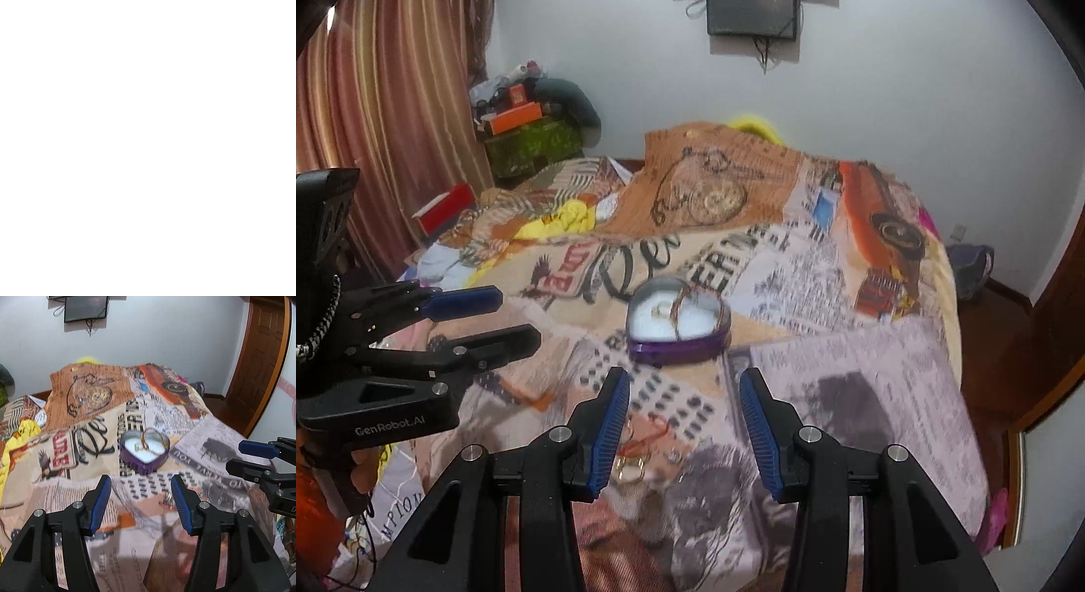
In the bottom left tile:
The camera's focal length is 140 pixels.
**how far behind the heart-shaped tin seen at x=144, y=453, depth-wise, is the surface at x=199, y=427?**
12.7 cm

**Depth comparison between the surface at x=129, y=560 and the bedspread seen at x=205, y=441: which is farther?**
the bedspread seen at x=205, y=441

**Determine the distance from the surface at x=153, y=457 to the bedspread seen at x=205, y=441.**
16.4 cm

